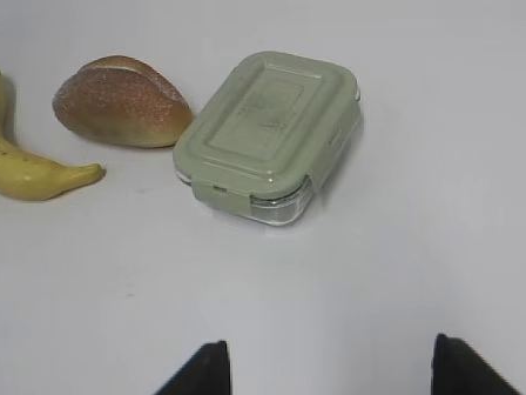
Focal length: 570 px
To put a marker next to the bread at (x=116, y=100) on the side farthest from the banana at (x=12, y=171), should it go on the left or right of the bread at (x=116, y=100) in the photo? Format: JSON
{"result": "right"}
Which half of the frame is the better place to drop a tool that must not touch the bread at (x=116, y=100), right or left? Format: JSON
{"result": "right"}
Would turning the camera left swing it away from or toward the banana at (x=12, y=171)? Format: JSON
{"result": "toward"}
